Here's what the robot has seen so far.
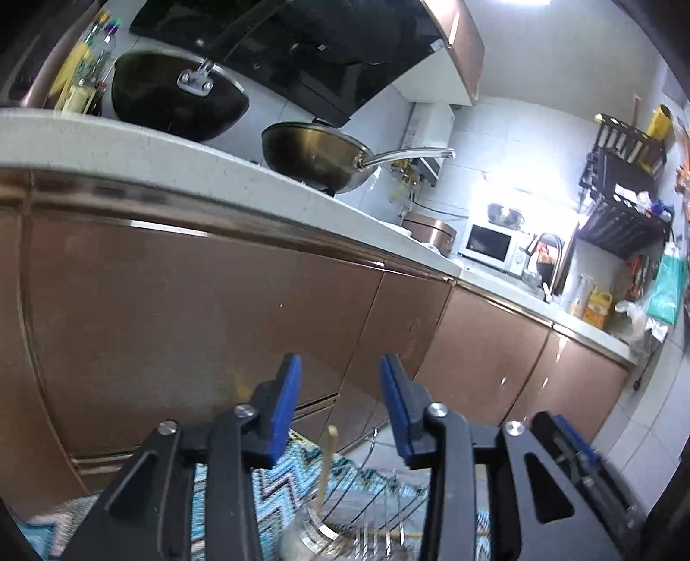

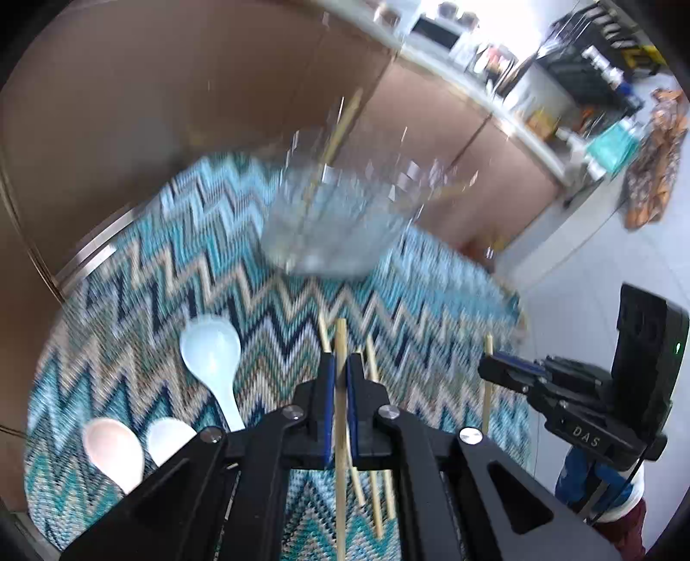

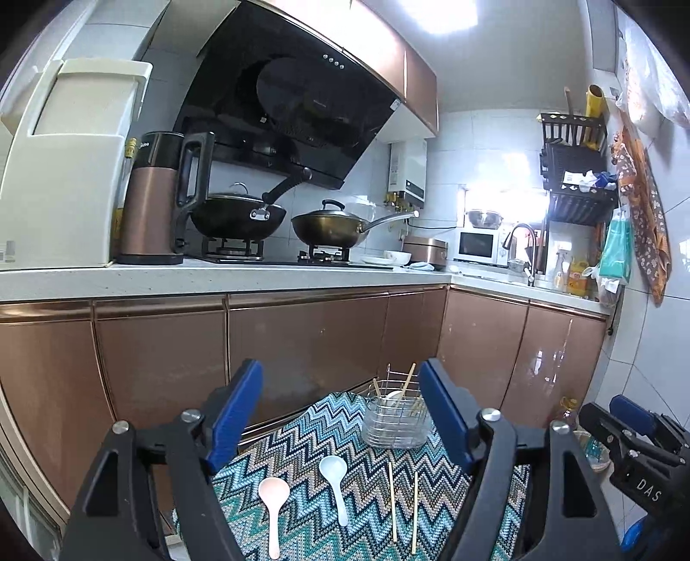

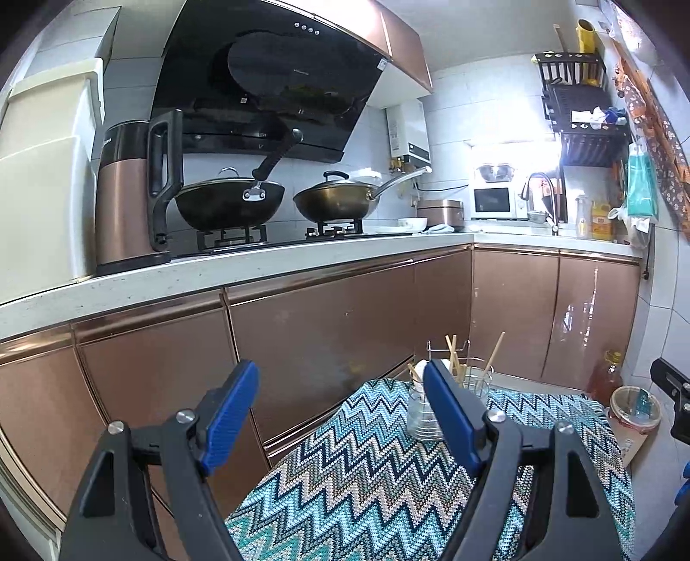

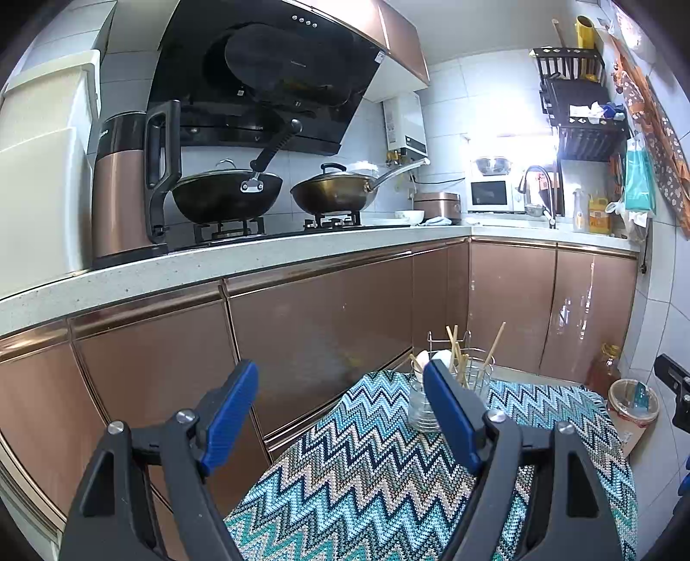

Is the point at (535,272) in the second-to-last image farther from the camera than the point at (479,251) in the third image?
nope
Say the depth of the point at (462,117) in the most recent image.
approximately 145.8 centimeters
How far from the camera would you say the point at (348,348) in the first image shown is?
approximately 53.4 centimeters
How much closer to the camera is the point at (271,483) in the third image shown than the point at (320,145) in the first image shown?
20.4 centimeters
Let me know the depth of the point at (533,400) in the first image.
approximately 76.2 centimeters
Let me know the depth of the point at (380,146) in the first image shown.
approximately 122.9 centimeters
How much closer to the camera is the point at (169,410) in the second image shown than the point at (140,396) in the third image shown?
18.8 centimeters
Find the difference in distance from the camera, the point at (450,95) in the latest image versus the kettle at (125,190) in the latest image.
approximately 116.7 centimeters
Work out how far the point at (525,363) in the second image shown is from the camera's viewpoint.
approximately 14.3 centimeters
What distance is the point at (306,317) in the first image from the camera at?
approximately 39.9 centimeters
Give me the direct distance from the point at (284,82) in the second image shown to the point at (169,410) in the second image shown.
approximately 55.2 centimeters
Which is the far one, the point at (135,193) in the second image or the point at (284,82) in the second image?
the point at (284,82) in the second image
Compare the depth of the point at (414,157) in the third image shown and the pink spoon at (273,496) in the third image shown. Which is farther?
the point at (414,157) in the third image shown
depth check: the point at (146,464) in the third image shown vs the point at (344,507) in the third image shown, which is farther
the point at (344,507) in the third image shown
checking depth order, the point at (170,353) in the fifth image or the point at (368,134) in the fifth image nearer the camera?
the point at (170,353) in the fifth image
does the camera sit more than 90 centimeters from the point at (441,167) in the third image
yep
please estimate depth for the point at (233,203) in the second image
approximately 31.0 centimeters
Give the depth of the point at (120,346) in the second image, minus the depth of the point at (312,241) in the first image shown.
-18.4 centimeters
